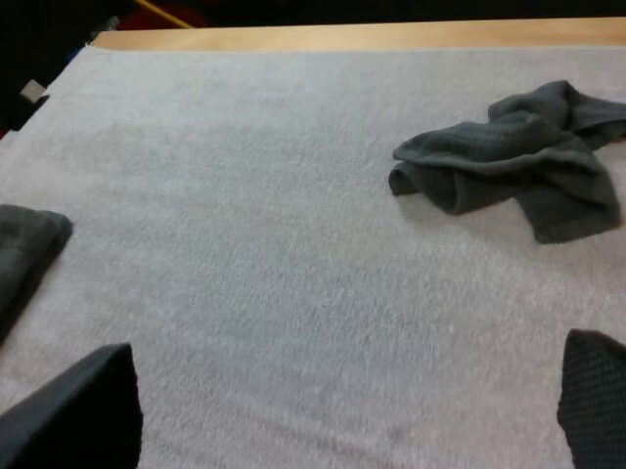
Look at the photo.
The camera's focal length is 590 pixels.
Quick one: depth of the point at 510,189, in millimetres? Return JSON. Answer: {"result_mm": 513}
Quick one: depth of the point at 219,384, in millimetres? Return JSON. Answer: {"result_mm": 488}
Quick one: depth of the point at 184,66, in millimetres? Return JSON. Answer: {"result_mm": 803}
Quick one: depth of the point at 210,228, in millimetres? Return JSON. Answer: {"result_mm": 602}
